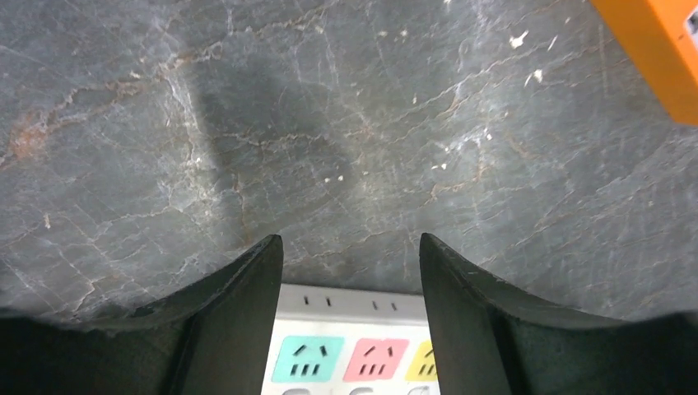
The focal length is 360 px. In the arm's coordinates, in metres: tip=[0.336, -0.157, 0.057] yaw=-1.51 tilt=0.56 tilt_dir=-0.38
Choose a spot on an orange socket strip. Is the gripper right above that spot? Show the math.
Orange socket strip: pixel (653, 25)
Spot straight below the gripper: (327, 201)
Gap right in the image ≈ 0.163 m
Gap up in the image ≈ 0.088 m
Image right, in the arm's axes = (cos(yaw), sin(yaw)) = (cos(-1.51), sin(-1.51)) = (0.061, -0.998)
Image up, in the arm's axes = (-sin(yaw), cos(yaw)) = (0.998, 0.061)
Move = gap right × image right + gap up × image up = 0.163 × (0.061, -0.998) + 0.088 × (0.998, 0.061) = (0.098, -0.157) m
Goal = tip + move = (0.336, -0.157) + (0.098, -0.157) = (0.434, -0.314) m
Distance to move = √(0.098² + (-0.157)²) = 0.185 m
Lined up (within 0.02 m)? 0.185 ≥ 0.02, so no
